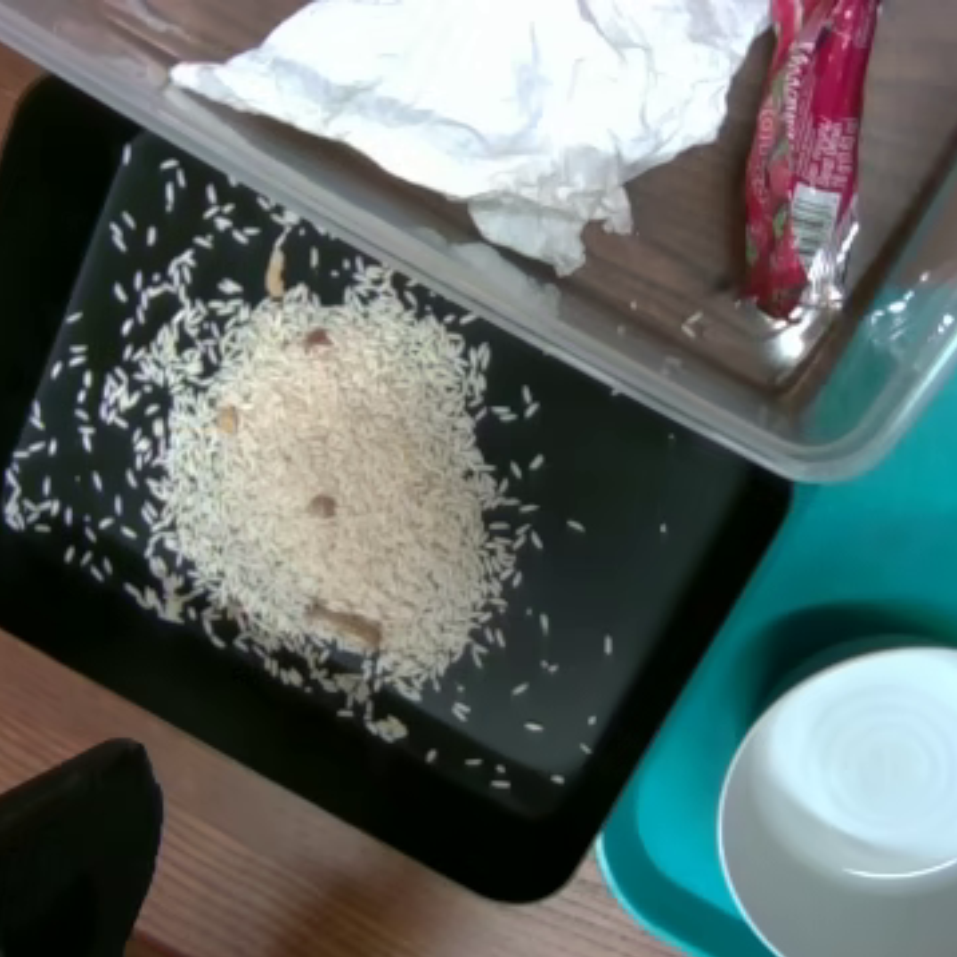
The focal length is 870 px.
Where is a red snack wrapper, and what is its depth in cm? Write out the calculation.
Pixel: (803, 161)
Endpoints: (751, 151), (855, 161)
Size in the image = sqrt((855 - 751)^2 + (161 - 151)^2) = 104 px
Physical size ≈ 3.0 cm
Depth = focal length * physical size / size in the image = 870 * 3.0 / 104 = 25.1 cm
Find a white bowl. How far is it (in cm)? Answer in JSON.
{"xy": [875, 752], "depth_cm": 30.4}
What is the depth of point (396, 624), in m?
0.323
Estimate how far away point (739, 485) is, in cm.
30.0
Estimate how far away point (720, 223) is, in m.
0.286
